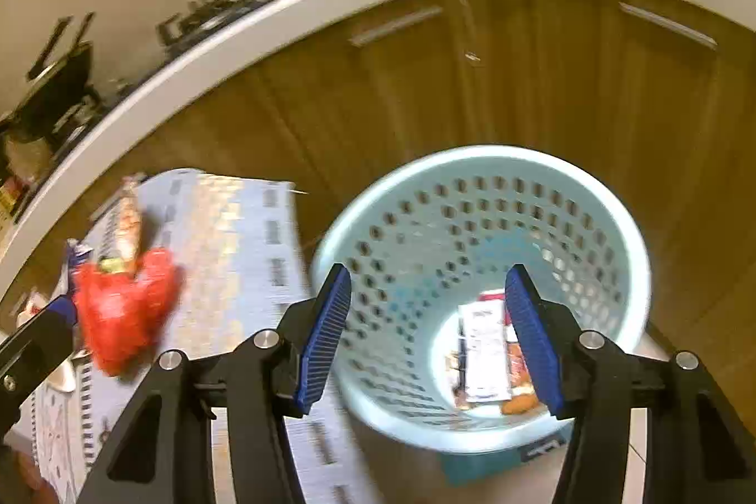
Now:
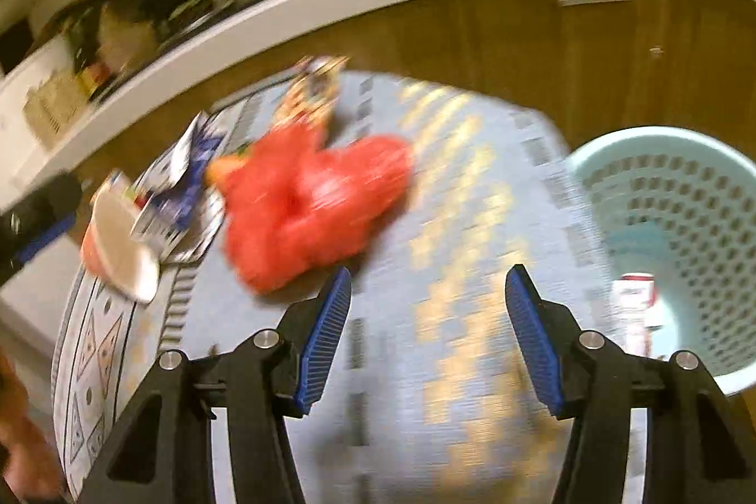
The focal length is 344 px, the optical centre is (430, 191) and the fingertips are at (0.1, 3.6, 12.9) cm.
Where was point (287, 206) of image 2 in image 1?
[93, 319]
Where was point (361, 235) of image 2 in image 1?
[141, 331]
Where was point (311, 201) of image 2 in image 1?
[102, 315]
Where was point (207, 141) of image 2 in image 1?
[80, 257]
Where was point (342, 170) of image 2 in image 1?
[116, 290]
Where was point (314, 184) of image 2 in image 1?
[99, 303]
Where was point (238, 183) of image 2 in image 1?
[77, 303]
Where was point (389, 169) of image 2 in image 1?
[152, 280]
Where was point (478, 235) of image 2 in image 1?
[215, 321]
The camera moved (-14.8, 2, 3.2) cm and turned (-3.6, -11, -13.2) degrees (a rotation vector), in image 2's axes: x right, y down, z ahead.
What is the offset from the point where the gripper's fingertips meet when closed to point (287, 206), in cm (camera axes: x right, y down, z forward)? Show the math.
In image 1: (93, 319)
Lens distortion: too large to triangulate
Estimated depth ≈ 15.3 cm
Right of the camera ≈ -6.7 cm
Down from the camera ≈ 0.7 cm
Offset = (right, down, depth) - fingertips = (-6.7, 0.7, 15.3) - (0.1, 3.6, 12.9) = (-6.8, -2.9, 2.4) cm
Would closing now pinch that exact spot? no
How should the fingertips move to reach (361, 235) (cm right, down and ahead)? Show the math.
In image 1: (141, 331)
Lens distortion: too large to triangulate
Estimated depth ≈ 16.9 cm
Right of the camera = (x - centre x) × depth / focal length = (361 - 430) × 16.9 / 344 = -3.4 cm
Down from the camera = (y - centre y) × depth / focal length = (235 - 191) × 16.9 / 344 = 2.2 cm
Offset = (right, down, depth) - fingertips = (-3.4, 2.2, 16.9) - (0.1, 3.6, 12.9) = (-3.5, -1.4, 4.0) cm
Would closing now pinch that exact spot? no
